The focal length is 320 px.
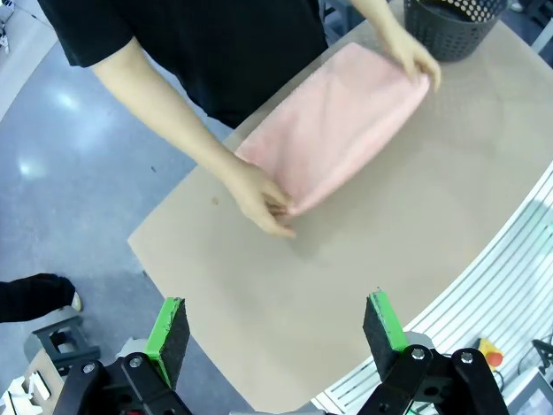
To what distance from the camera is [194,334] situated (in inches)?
28.21

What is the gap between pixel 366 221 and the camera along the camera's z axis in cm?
67.0

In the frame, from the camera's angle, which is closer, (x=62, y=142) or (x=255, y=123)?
(x=255, y=123)

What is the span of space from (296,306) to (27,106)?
10.156 ft

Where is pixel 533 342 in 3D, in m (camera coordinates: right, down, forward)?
(0.679, 0.354, 0.597)

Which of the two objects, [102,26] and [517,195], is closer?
[102,26]

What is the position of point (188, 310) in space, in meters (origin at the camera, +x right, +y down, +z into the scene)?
(-0.212, 0.247, 0.728)

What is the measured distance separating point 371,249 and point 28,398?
1700mm

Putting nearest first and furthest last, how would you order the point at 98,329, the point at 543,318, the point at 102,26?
the point at 102,26 < the point at 543,318 < the point at 98,329

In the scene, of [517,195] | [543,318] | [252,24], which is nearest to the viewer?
[252,24]

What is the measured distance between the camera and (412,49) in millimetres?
553

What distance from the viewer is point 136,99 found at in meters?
0.497

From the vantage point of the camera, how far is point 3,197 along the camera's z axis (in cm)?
217.2

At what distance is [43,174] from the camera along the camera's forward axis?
6.753 ft

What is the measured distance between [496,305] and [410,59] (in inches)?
26.24

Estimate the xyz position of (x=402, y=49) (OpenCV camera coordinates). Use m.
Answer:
(0.249, -0.316, 0.552)

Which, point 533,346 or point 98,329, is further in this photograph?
point 98,329

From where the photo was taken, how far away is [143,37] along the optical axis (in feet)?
1.609

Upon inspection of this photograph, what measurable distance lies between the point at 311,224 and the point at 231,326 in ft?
0.975

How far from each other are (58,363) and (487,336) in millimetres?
1953

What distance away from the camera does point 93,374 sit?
0.084m

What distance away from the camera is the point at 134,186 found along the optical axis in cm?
182.9

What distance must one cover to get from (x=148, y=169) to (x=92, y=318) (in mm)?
1065
